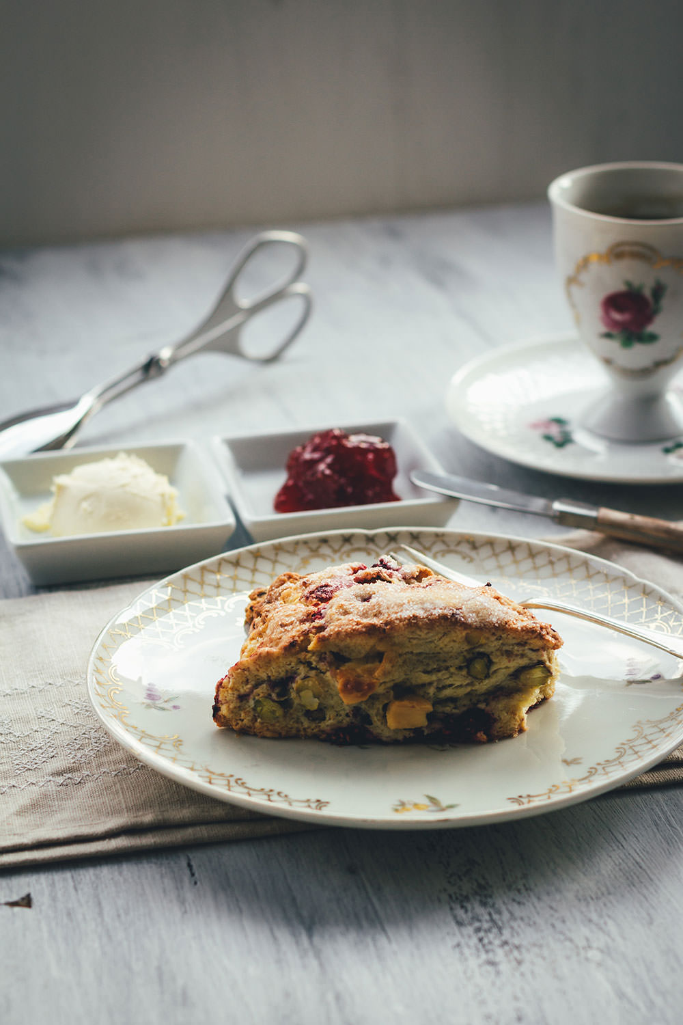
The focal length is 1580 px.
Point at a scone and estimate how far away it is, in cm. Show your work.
Pixel: (386, 658)
Endpoints: (220, 680), (555, 658)
Span in pixels = sqrt((555 - 220)^2 + (680 - 658)^2) = 336 px
Real span: about 10.1 cm
Distance = focal length * real span / span in pixels = 1580 * 10.1 / 336 = 47.5 cm
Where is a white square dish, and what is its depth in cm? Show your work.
Pixel: (270, 473)
Endpoints: (227, 477), (455, 502)
Span in pixels = sqrt((455 - 227)^2 + (502 - 477)^2) = 229 px
Real span: about 9.2 cm
Distance = focal length * real span / span in pixels = 1580 * 9.2 / 229 = 63.5 cm
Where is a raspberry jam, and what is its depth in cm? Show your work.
Pixel: (338, 473)
Endpoints: (278, 492), (395, 460)
Span in pixels = sqrt((395 - 278)^2 + (492 - 460)^2) = 121 px
Real span: about 4.7 cm
Distance = focal length * real span / span in pixels = 1580 * 4.7 / 121 = 61.4 cm
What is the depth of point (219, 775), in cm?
45.9
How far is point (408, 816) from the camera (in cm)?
44.2
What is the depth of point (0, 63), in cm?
92.1
